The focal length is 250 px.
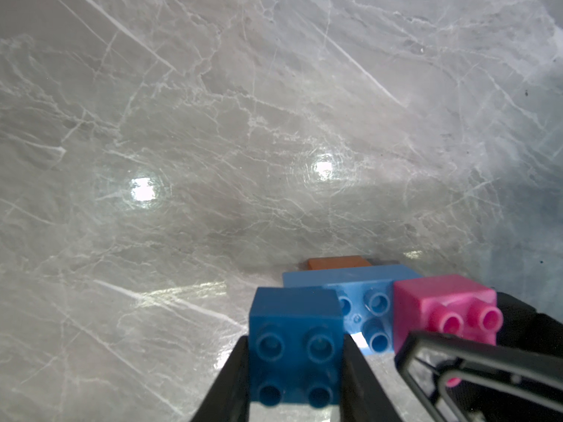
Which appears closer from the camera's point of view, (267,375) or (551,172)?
(267,375)

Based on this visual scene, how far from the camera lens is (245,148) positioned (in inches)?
5.51

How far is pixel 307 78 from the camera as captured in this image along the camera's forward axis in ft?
0.453

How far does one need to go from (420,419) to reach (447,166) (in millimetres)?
150

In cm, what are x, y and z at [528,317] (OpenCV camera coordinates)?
(13.1, 5.3, 12.6)

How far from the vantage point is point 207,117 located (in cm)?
13.8

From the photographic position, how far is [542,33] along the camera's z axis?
0.141 meters

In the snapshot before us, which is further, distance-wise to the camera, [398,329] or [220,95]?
[220,95]

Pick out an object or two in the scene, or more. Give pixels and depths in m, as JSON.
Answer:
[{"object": "dark blue brick", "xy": [296, 334], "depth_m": 0.082}]

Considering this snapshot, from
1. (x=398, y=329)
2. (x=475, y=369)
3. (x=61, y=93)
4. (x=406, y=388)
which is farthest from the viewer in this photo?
(x=406, y=388)

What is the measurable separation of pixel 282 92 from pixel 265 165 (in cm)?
3.9

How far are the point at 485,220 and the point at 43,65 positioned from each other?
259 millimetres

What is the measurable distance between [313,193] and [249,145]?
0.044m

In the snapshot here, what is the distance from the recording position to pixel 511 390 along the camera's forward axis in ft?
0.248

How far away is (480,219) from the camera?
0.148 m

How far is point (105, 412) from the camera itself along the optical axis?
0.149 meters

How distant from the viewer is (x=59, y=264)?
14.2 centimetres

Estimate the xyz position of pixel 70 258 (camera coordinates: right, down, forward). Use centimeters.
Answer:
(-11.2, 2.4, 14.2)
